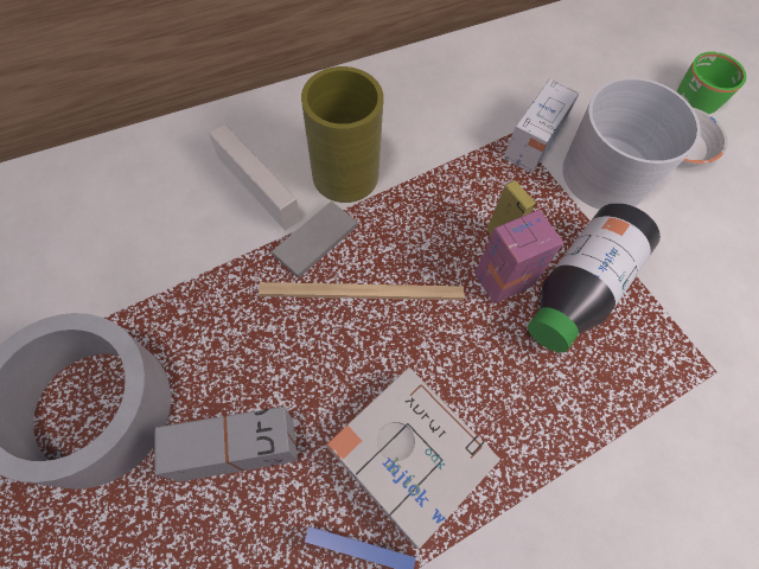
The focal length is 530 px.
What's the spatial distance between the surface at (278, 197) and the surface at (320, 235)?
42mm

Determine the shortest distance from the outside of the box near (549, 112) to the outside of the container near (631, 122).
13mm

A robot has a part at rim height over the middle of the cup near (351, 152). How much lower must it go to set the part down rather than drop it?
79mm

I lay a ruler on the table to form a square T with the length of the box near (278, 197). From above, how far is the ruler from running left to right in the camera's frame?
45 degrees

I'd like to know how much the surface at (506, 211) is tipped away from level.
90 degrees

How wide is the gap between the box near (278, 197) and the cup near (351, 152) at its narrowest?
27mm

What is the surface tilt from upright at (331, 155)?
1 degree

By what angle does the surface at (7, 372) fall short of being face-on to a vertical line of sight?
90 degrees

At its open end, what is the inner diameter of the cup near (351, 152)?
47mm

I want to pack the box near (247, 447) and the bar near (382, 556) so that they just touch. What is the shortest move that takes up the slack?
39mm

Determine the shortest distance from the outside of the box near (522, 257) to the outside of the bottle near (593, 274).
4mm

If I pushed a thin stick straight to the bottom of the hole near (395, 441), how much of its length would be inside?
3mm

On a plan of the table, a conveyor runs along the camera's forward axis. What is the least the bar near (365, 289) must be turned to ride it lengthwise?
86 degrees

